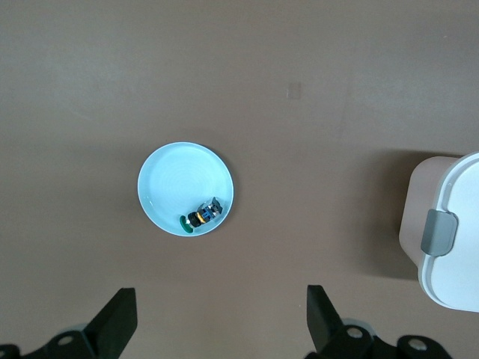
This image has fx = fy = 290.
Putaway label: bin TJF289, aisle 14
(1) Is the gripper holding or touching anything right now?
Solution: No, the gripper is open and isn't holding or touching anything.
(2) Is the box near (x=456, y=243) inside 60 cm of the manipulator's finger tips? (Y/N)
Solution: Y.
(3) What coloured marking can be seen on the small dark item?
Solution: A small yellow-orange mark
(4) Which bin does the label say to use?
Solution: The label says to use bin TJF289.
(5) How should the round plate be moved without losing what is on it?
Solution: Keep it level and lift it slowly so the small item doesn't slide off.
